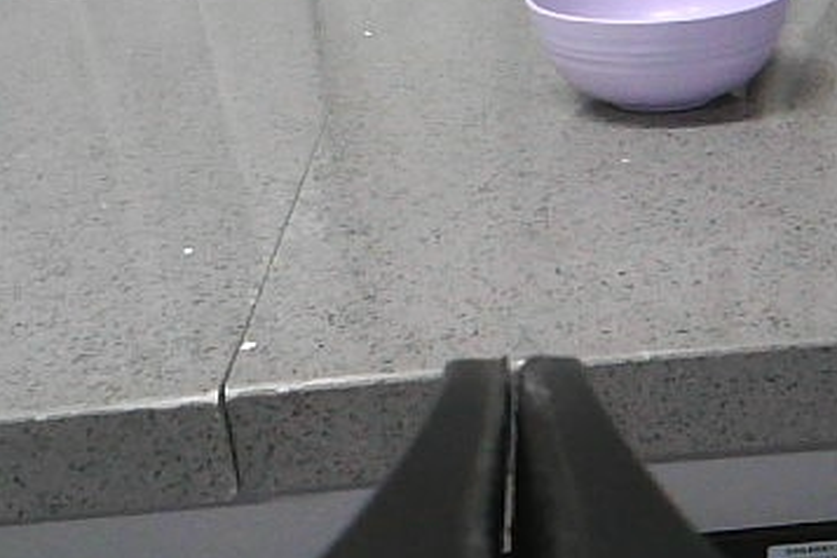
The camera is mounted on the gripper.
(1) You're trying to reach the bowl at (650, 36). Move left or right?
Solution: Right
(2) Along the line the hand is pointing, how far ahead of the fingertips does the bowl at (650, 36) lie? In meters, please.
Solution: 0.421 m
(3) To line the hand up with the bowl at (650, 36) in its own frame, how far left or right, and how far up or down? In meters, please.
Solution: 0.065 m to the right / 0.073 m down
